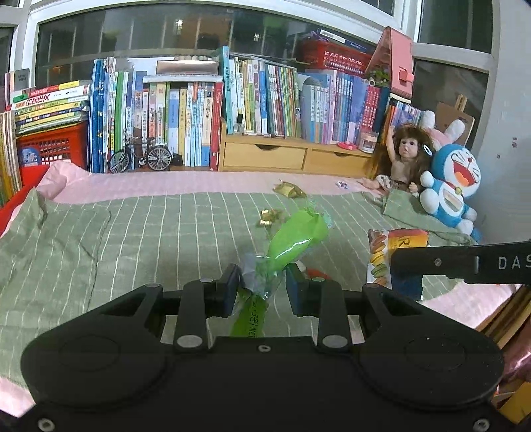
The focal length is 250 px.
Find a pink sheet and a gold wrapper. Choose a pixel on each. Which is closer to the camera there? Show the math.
Pink sheet: at (65, 183), depth ~ 45.6 cm
Gold wrapper: at (288, 189), depth ~ 55.6 cm
Comparison: 45.6 < 55.6
Closer to the camera: pink sheet
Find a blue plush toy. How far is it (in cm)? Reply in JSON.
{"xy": [454, 179], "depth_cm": 51.0}
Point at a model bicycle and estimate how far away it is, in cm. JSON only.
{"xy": [157, 156], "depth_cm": 59.0}
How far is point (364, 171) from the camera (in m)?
0.77
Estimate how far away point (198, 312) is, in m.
0.07
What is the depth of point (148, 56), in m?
0.67
